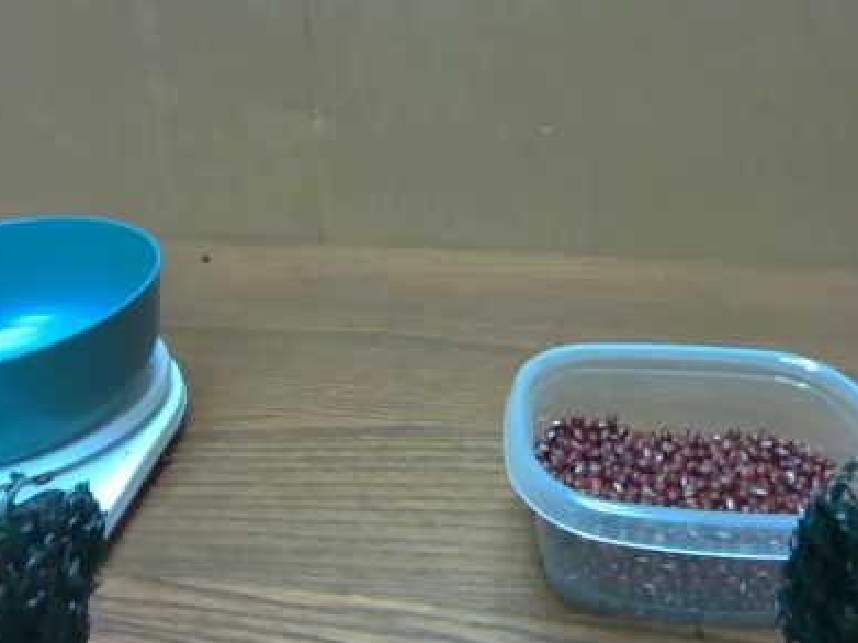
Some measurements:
gap fingertips the blue bowl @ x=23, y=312 ... 40.5 cm
